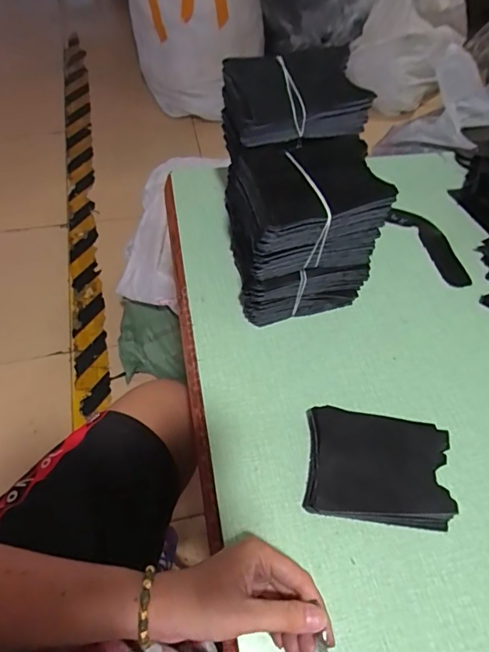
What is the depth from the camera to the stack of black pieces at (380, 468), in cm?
43.4
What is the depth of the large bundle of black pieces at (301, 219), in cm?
48.7
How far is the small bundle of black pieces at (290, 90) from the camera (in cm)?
44.0
